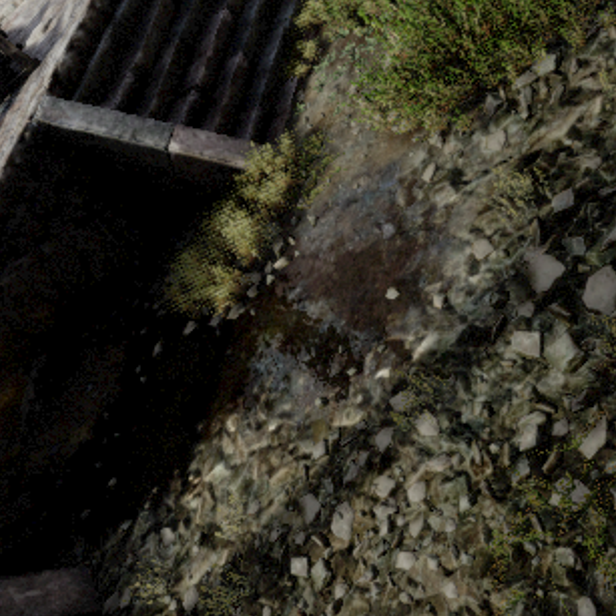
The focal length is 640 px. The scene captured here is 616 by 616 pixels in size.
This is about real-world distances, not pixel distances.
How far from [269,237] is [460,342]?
2.33m

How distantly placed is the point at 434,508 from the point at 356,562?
59 cm

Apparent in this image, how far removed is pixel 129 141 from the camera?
6.41 m

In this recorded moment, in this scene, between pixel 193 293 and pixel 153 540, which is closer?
pixel 153 540

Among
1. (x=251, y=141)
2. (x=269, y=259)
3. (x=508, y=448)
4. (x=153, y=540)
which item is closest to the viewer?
(x=508, y=448)

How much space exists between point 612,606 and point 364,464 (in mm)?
1705

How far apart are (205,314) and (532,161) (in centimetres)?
325

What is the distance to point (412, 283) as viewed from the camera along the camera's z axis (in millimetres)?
4397

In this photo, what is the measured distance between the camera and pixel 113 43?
7.03 meters

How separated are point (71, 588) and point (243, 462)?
1789 mm

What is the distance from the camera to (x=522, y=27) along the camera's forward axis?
4.55m

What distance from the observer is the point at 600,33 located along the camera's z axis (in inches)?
164

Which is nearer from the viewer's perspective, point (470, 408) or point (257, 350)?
point (470, 408)

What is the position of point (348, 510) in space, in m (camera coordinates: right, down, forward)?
(0.27, 1.23, 3.91)

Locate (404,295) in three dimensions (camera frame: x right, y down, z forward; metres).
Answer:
(0.69, -0.08, 4.40)

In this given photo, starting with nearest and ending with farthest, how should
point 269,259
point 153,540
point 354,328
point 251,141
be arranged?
1. point 354,328
2. point 153,540
3. point 269,259
4. point 251,141

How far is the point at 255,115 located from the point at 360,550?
4.50 meters

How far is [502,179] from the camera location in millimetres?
4128

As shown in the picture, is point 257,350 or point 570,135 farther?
point 257,350

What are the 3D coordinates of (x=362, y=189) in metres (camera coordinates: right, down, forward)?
(0.48, -0.97, 5.29)

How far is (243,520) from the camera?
14.9 ft

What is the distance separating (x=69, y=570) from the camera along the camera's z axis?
5538mm

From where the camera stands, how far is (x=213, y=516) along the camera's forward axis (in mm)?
4781
